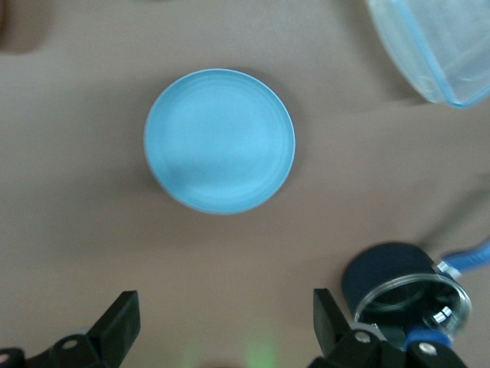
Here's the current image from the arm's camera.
**Question:** In this wrist-cam shot, is the light blue plate at pixel (220, 133) on the left or the right side of the fingers?
**Answer:** left

**Question:** remaining end effector advance to the light blue plate at pixel (220, 133) in mm? Leave out the unit.
**Answer:** 266

**Question:** in my own camera frame should I move up or down so I'm pointing straight at the light blue plate at pixel (220, 133)
**Answer:** up

